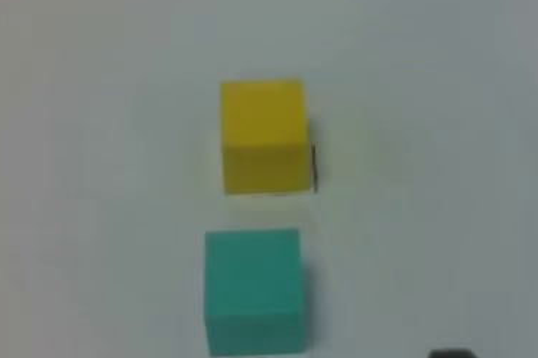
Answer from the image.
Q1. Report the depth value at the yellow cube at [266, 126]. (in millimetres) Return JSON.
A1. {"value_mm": 409}

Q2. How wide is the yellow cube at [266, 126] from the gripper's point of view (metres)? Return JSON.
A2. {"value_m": 0.040}

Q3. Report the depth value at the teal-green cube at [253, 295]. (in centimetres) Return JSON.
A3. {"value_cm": 35.6}

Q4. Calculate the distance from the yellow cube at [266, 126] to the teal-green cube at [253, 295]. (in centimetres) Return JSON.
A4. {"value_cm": 8.9}

